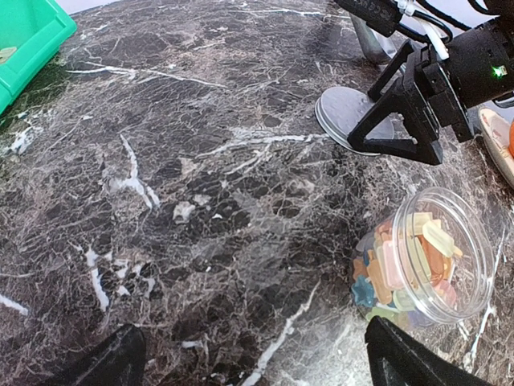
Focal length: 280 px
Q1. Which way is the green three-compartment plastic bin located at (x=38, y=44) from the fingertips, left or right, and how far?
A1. left: 20.7 cm

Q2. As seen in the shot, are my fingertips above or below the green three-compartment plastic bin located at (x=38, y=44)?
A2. below

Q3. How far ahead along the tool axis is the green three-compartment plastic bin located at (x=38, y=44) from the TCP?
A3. ~16.1 cm

